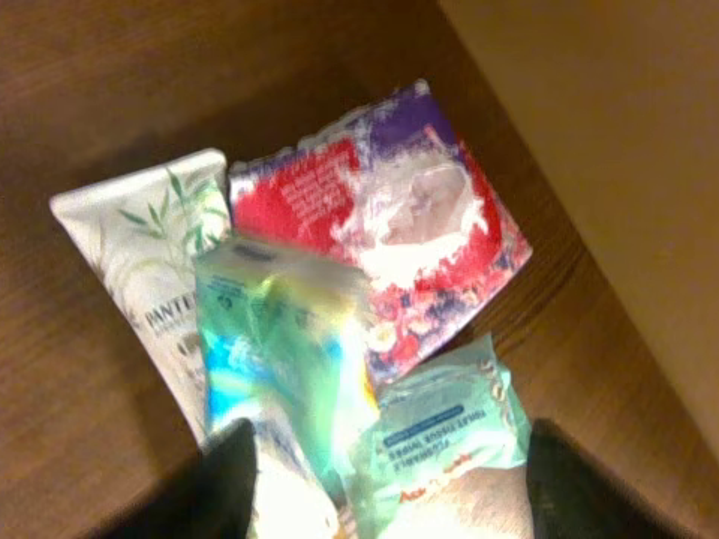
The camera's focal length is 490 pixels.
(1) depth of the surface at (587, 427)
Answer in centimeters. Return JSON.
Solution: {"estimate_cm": 35}
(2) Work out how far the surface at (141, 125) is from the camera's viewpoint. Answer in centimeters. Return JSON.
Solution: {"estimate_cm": 26}
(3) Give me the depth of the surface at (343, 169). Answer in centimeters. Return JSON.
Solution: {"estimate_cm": 24}
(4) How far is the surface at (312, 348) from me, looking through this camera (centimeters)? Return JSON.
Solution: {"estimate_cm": 18}
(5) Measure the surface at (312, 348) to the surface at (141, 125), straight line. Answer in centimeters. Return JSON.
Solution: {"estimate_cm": 16}
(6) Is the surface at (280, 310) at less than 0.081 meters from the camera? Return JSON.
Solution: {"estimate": false}
